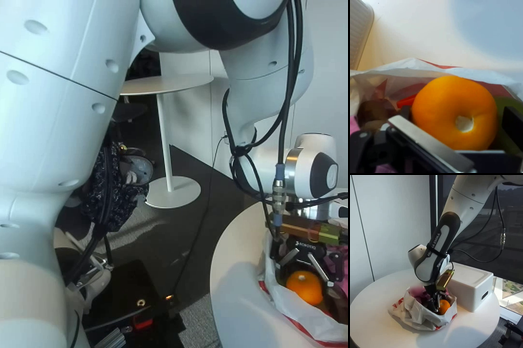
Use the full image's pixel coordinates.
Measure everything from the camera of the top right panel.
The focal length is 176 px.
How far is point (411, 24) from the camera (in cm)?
25.1
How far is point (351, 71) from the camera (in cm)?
17.8
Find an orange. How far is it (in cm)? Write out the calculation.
Pixel: (447, 103)
Opposite edges: (422, 88), (495, 135)
Size in the image = √((495 - 422)² + (135 - 88)²) = 87 px
True size ≈ 7.0 cm
Distance = focal length × true size / size in the image = 176 × 7.0 / 87 = 14.2 cm
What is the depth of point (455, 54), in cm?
23.9
